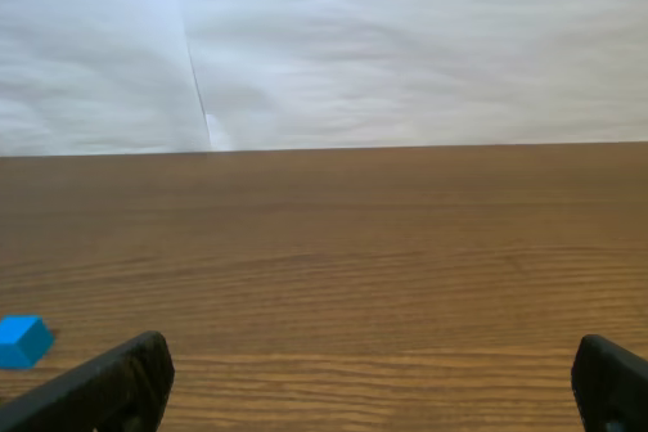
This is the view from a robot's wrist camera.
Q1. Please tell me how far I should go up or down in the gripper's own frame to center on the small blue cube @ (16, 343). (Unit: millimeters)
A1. Down: 139 millimeters.

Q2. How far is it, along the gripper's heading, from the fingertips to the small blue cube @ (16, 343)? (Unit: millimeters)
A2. Roughly 143 millimeters.

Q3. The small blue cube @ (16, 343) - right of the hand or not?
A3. no

